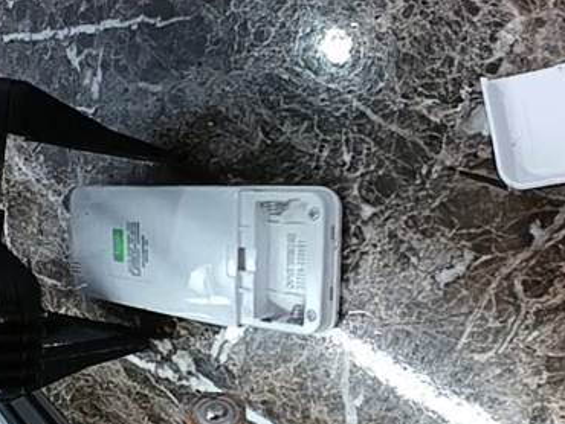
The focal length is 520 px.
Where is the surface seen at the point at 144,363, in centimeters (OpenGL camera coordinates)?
(-6.7, -7.6, -24.7)

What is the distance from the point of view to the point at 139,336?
0.235m

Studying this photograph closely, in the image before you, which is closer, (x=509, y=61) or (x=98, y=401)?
(x=509, y=61)

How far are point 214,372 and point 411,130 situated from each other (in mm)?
133

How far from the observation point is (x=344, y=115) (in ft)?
0.622

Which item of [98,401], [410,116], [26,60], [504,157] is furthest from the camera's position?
[26,60]

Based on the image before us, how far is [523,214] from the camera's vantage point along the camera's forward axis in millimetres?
159

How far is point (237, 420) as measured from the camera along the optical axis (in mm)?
84

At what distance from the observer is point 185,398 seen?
23.3cm

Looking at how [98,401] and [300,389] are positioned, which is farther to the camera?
[98,401]

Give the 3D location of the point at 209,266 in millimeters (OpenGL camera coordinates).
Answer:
(-28, -21, -201)

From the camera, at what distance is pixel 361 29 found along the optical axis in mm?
184

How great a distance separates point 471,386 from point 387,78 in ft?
0.366

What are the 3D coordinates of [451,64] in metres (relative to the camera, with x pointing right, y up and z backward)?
(0.059, 0.049, -0.168)

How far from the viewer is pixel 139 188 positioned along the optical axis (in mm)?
220

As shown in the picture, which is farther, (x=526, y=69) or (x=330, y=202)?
(x=330, y=202)

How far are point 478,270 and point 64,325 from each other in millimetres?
179

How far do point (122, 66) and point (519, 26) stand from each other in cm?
18.5

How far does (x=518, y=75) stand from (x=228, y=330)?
0.498ft

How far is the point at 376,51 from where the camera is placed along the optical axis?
18.2 cm

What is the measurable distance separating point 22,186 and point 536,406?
0.976 ft

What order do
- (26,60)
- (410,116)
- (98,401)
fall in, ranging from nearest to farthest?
(410,116), (98,401), (26,60)

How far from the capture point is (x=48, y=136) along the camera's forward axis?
17.6cm
